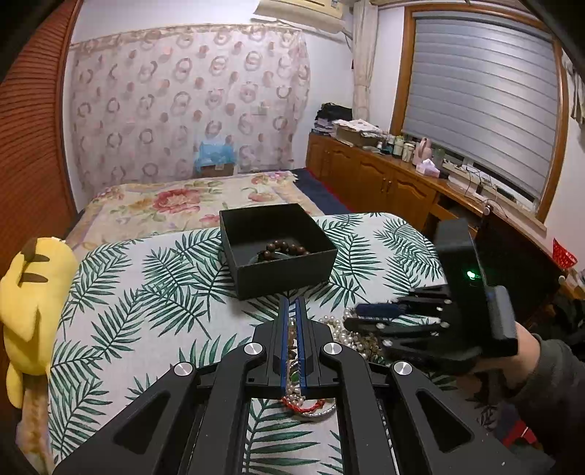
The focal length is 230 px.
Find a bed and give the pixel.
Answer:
[176,197]

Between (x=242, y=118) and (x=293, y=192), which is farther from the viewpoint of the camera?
(x=242, y=118)

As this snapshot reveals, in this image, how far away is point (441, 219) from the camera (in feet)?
3.732

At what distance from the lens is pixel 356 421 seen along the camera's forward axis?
0.046m

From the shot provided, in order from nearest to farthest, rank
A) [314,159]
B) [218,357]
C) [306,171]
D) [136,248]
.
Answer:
[218,357] → [136,248] → [306,171] → [314,159]

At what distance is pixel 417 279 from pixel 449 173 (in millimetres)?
1548

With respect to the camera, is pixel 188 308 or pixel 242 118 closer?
pixel 188 308

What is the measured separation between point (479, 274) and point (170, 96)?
7.161ft

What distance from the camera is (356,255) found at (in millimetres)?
366

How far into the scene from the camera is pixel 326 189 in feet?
4.445

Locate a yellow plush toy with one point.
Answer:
(26,292)

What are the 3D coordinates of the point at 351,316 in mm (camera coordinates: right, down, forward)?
(67, 76, 238)

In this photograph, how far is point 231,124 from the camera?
5.968 feet

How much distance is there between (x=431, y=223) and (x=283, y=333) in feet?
4.940

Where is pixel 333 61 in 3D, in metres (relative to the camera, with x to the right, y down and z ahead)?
(0.443, -1.977, 1.731)

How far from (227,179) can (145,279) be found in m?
1.165

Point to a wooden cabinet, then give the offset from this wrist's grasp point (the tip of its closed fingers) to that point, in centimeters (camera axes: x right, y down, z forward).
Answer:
(384, 183), offset (67.1, -51.1, 135.9)

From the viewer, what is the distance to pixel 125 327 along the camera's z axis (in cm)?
19.7

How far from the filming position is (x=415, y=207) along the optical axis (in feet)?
4.226

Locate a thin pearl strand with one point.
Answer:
(291, 329)

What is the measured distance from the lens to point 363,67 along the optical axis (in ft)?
5.215
